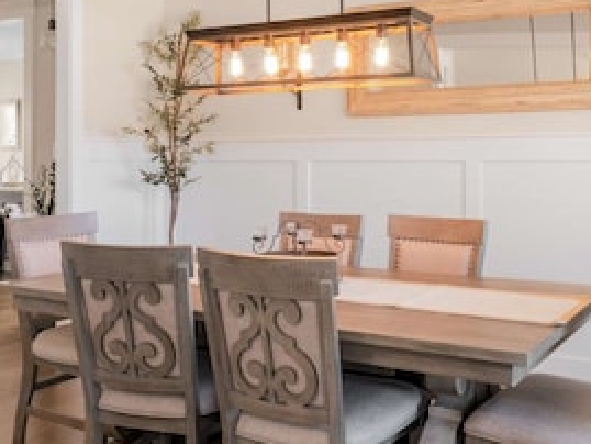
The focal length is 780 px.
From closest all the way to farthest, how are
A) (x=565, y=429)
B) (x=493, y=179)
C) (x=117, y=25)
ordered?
(x=565, y=429)
(x=493, y=179)
(x=117, y=25)

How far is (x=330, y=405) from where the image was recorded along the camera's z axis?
6.84 feet

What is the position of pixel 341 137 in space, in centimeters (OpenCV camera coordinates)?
(29, -52, 466)

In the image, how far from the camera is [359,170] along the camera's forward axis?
459 centimetres

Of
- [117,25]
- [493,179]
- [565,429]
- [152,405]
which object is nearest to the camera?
[565,429]

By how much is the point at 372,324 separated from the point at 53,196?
3847 mm

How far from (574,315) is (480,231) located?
0.88m

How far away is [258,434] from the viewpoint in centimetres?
224

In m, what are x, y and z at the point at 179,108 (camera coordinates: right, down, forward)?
(-0.75, -0.75, 5.13)

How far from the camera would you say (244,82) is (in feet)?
9.76

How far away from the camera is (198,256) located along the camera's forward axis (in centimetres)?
216

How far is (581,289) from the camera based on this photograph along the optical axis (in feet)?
8.84

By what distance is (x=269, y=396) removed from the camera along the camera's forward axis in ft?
7.19

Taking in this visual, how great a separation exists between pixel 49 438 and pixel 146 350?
1.32 meters

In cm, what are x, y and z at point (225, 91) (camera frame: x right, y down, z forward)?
(-27, -51, 303)

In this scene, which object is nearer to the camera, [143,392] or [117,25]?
[143,392]

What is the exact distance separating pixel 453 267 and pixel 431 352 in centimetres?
117

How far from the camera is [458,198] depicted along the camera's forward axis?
424cm

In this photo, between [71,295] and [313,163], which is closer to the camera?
[71,295]

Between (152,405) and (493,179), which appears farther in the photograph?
(493,179)

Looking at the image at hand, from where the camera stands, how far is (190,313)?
233cm

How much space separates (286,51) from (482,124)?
1.62m

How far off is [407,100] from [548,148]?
866mm
